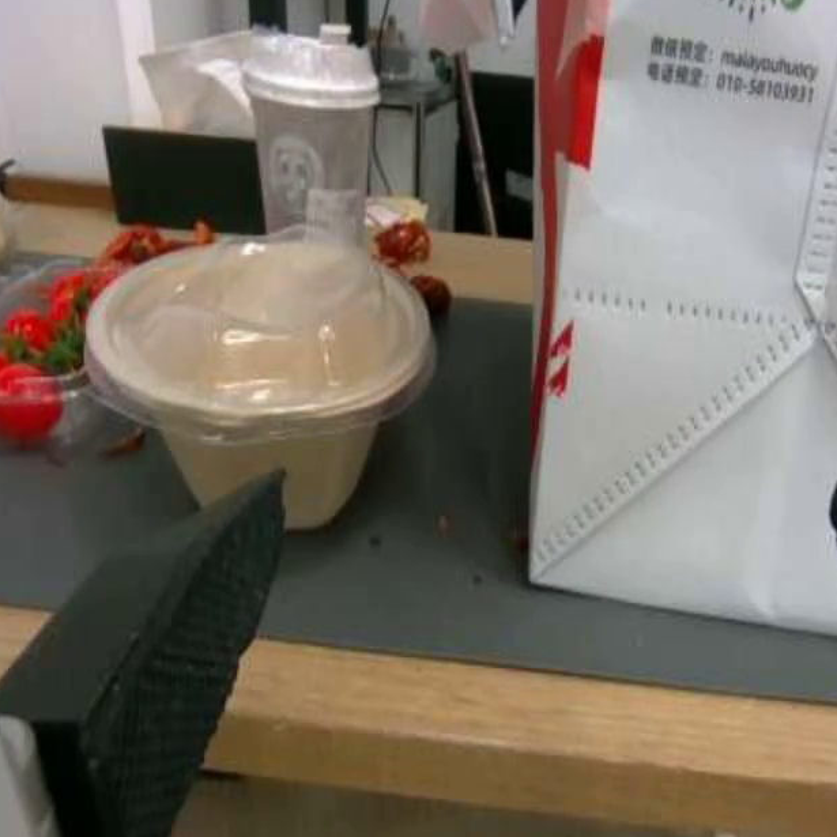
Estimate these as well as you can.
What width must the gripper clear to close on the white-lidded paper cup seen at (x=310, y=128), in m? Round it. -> Around 0.08 m across.
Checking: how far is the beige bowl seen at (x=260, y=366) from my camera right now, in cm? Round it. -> The depth is 28 cm.
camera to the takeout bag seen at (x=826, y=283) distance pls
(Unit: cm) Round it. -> 24 cm, roughly.
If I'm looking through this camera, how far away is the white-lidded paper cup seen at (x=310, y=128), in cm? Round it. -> About 42 cm.
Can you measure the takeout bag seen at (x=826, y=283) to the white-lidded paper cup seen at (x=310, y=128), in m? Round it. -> 0.32 m or so.
